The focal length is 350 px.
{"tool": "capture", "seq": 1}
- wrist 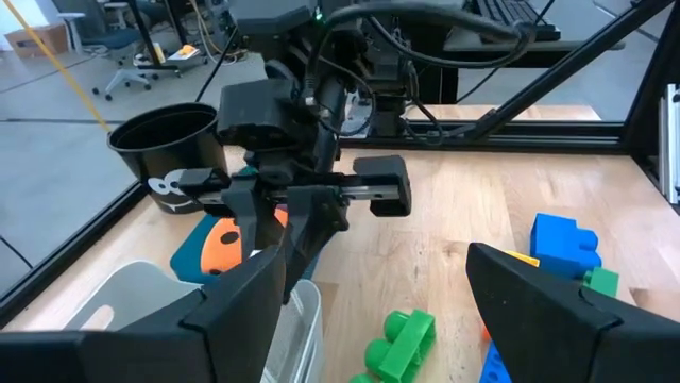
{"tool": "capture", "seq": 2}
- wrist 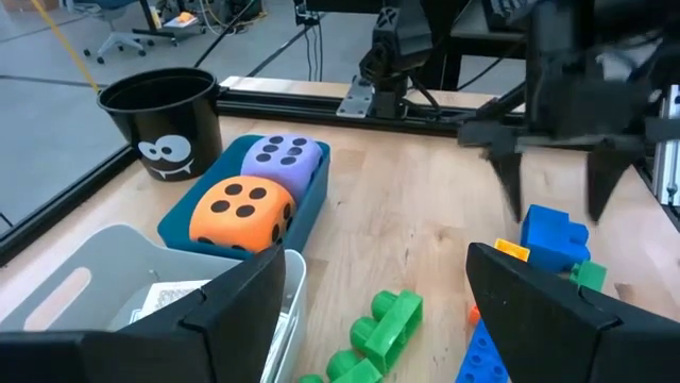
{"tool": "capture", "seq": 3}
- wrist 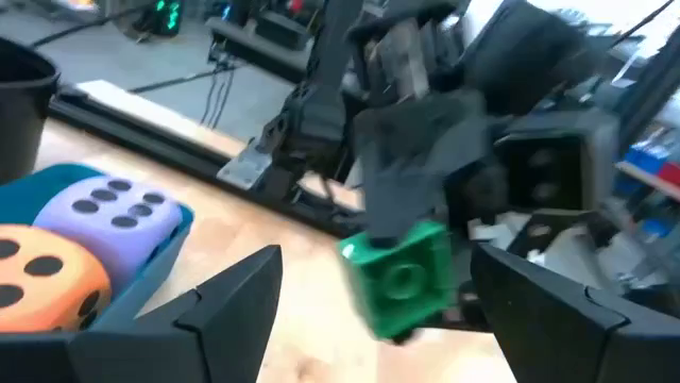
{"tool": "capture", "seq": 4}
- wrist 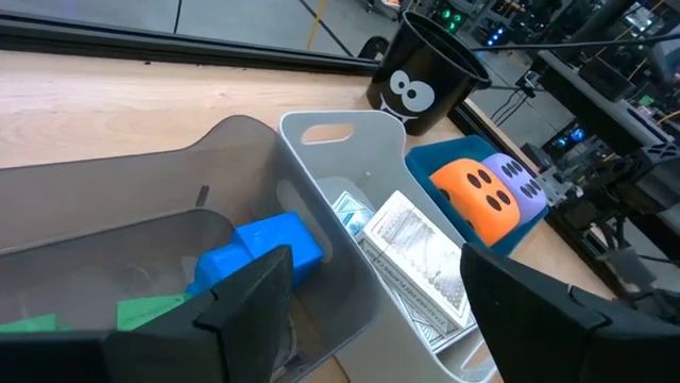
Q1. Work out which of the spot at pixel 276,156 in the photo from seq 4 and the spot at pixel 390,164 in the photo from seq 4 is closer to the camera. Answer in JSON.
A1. {"estimate": "spot at pixel 276,156 in the photo from seq 4"}

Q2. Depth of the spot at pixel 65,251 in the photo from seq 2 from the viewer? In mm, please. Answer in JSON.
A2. {"estimate_mm": 390}

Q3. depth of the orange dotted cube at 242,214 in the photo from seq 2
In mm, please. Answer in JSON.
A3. {"estimate_mm": 307}

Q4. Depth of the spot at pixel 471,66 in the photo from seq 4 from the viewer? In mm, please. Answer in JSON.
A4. {"estimate_mm": 500}

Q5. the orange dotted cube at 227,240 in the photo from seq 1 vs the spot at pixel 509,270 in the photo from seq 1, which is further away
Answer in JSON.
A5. {"estimate": "orange dotted cube at 227,240 in the photo from seq 1"}

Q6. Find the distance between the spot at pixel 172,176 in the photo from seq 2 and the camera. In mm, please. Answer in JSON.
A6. {"estimate_mm": 476}

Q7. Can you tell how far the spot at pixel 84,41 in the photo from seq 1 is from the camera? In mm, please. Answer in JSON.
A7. {"estimate_mm": 3488}

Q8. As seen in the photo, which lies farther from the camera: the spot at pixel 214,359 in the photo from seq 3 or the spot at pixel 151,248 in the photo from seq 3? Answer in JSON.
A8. {"estimate": "spot at pixel 151,248 in the photo from seq 3"}

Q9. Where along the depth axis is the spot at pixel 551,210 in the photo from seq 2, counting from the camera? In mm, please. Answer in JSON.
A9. {"estimate_mm": 375}

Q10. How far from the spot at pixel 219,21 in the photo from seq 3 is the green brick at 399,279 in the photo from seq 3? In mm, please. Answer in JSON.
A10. {"estimate_mm": 880}

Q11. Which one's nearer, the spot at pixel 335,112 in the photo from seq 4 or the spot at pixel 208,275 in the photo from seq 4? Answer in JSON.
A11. {"estimate": "spot at pixel 208,275 in the photo from seq 4"}

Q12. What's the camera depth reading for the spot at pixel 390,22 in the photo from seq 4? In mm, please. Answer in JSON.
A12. {"estimate_mm": 3808}

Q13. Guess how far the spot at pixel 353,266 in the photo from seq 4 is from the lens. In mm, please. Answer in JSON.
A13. {"estimate_mm": 187}

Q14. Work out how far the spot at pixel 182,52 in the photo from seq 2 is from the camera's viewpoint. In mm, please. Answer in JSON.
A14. {"estimate_mm": 3344}

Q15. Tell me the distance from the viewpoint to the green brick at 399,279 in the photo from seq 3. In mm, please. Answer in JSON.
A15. {"estimate_mm": 120}

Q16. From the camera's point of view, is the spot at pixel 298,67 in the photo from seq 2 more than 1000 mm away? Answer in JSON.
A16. {"estimate": true}

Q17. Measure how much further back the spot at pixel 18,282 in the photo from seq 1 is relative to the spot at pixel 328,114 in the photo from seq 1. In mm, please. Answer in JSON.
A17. {"estimate_mm": 130}

